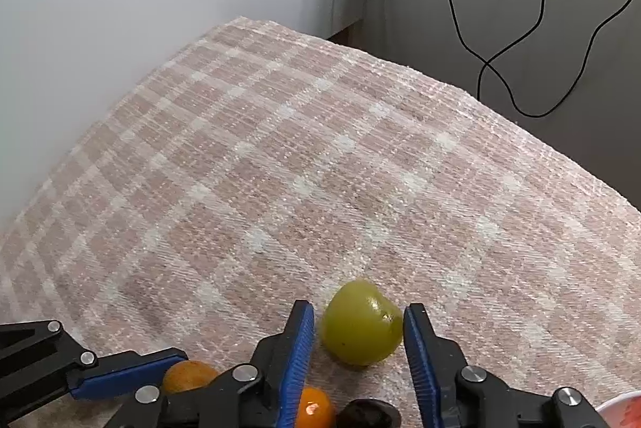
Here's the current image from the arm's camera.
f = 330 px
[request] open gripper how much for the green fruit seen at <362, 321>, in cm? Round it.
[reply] 3 cm
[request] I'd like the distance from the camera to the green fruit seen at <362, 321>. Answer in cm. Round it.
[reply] 12 cm
